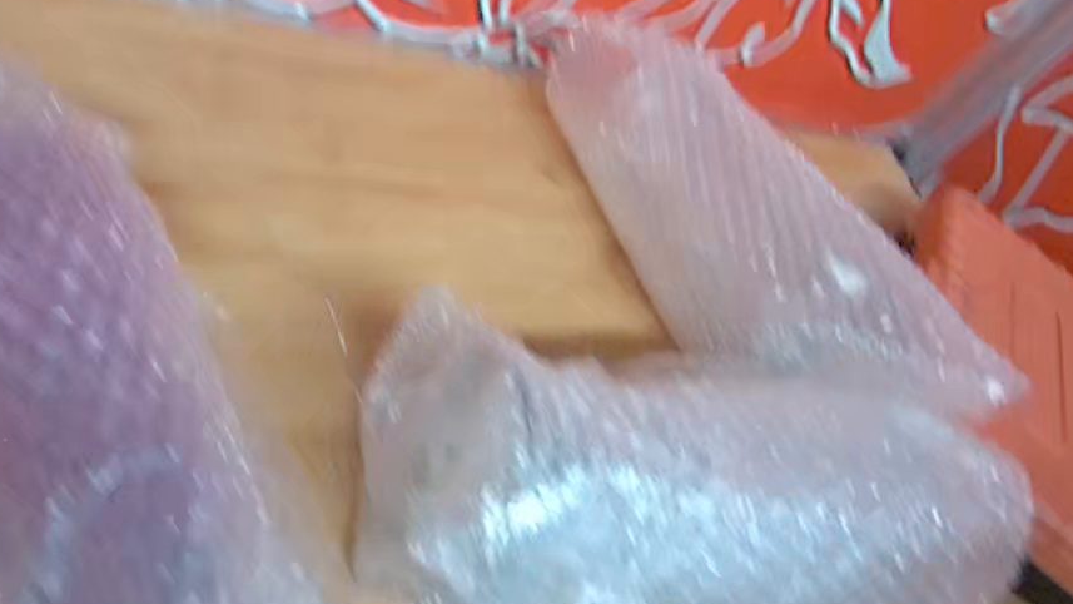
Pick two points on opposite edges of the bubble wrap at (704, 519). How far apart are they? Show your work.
Real size: about 28.2 cm
Endpoints: (364, 440), (1007, 591)
Size in pixels = sqrt((1007 - 364)^2 + (591 - 440)^2) = 660 px
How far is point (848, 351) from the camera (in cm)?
39.8
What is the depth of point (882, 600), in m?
0.342
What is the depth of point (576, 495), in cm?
29.2
